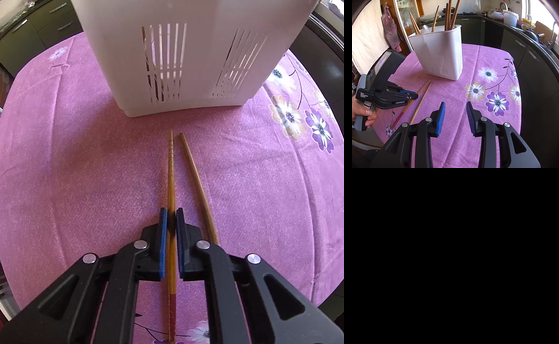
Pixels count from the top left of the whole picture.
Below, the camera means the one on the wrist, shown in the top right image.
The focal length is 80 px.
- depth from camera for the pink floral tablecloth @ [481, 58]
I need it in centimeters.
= 31.1
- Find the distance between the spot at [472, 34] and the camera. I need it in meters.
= 1.448
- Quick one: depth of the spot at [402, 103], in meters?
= 0.133
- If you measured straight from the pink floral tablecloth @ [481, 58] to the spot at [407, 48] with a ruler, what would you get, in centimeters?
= 130.1
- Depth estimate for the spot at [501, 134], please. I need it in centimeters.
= 5.8
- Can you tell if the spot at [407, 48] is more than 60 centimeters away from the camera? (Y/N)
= Y
